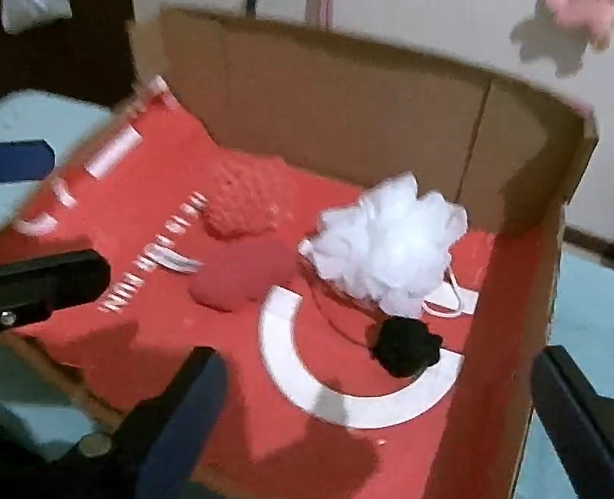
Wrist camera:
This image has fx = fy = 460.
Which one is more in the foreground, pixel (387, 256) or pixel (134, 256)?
pixel (387, 256)
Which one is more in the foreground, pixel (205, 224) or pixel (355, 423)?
pixel (355, 423)
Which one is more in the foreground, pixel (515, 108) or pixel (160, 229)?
pixel (515, 108)
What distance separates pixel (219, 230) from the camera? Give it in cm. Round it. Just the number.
33
